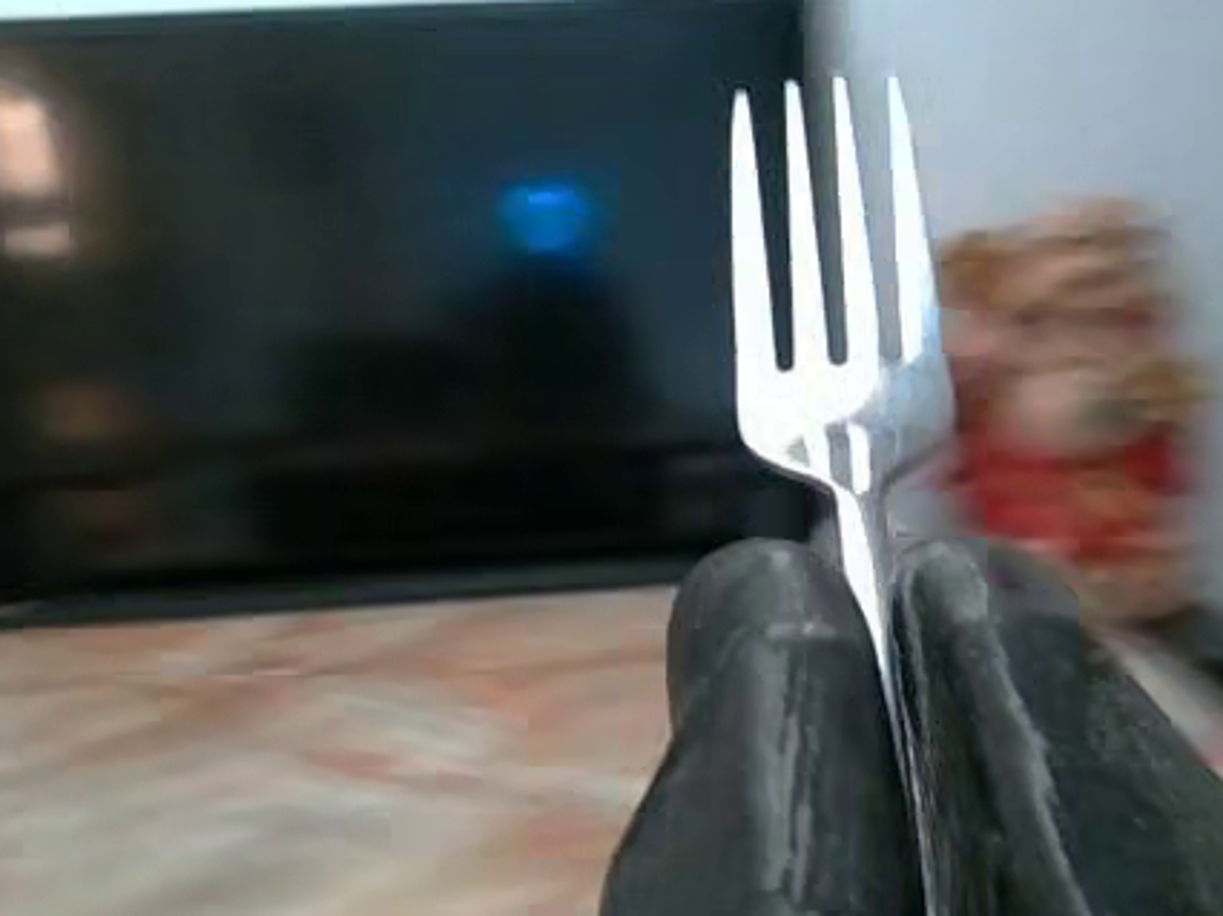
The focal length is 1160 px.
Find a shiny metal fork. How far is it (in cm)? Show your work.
Location: (842, 426)
Endpoints: (740, 390), (947, 380)
Size in pixels = sqrt((947 - 740)^2 + (390 - 380)^2) = 207 px
Physical size ≈ 2.1 cm
Distance from the camera = focal length * physical size / size in pixels = 1160 * 2.1 / 207 = 11.8 cm
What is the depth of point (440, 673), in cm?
78.0
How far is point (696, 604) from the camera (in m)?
0.090
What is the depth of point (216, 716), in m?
0.747
